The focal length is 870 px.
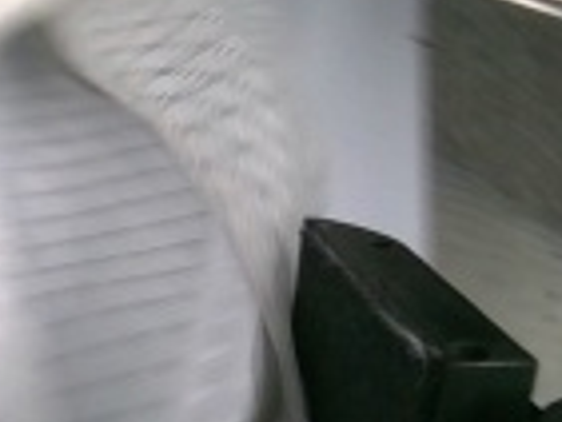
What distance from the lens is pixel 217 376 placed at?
0.144 metres

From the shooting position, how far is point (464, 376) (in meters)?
0.078

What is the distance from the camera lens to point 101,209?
5.95 inches

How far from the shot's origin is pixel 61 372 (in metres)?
0.141

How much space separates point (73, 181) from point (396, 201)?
70mm

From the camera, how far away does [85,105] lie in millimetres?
162

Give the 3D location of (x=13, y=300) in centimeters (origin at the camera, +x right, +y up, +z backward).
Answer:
(-4.5, -1.5, -14.1)

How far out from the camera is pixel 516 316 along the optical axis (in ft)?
0.835

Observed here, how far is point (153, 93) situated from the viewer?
0.158 metres

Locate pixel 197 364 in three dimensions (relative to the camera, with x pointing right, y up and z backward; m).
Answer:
(-0.014, -0.026, -0.144)

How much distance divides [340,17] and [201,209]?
0.074 meters

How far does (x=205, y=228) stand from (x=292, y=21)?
68 mm

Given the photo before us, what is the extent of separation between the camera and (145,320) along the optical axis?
14.6 cm

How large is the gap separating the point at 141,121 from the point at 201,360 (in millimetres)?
46

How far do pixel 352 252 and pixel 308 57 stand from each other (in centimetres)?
10.5

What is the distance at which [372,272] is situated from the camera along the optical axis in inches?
3.79

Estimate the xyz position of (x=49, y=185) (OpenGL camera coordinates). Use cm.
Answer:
(-4.1, 0.5, -15.1)

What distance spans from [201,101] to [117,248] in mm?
32
